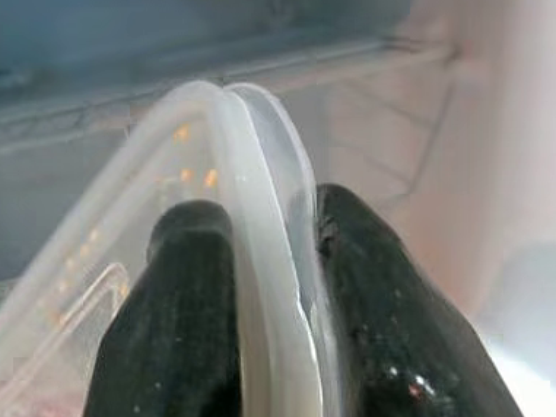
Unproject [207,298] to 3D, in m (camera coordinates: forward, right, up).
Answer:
(0.067, -0.008, -0.010)

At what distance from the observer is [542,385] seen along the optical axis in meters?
0.32

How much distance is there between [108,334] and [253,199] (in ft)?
0.10

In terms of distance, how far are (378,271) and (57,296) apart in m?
0.12

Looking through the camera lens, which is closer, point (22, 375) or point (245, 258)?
point (245, 258)

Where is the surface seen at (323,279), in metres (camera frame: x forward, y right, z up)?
(0.080, 0.006, -0.009)

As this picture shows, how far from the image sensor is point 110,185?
0.15m

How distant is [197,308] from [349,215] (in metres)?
0.03

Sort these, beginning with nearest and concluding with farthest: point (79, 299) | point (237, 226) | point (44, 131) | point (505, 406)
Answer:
1. point (505, 406)
2. point (237, 226)
3. point (79, 299)
4. point (44, 131)

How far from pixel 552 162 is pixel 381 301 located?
9.24 inches

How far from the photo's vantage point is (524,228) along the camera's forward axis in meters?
0.31

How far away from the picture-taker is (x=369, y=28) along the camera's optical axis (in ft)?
1.41

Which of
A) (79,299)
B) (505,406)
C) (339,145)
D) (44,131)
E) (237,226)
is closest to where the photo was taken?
(505,406)

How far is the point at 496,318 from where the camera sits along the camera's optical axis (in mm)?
350

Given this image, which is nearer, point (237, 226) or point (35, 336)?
point (237, 226)

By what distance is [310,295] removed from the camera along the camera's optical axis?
0.08 m

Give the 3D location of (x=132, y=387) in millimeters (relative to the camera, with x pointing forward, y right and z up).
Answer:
(61, -15, -18)

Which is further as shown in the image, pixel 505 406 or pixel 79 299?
pixel 79 299

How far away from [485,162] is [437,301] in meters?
0.28

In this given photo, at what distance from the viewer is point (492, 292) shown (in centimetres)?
35.0

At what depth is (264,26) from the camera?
546mm

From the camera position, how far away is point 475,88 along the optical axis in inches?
12.54
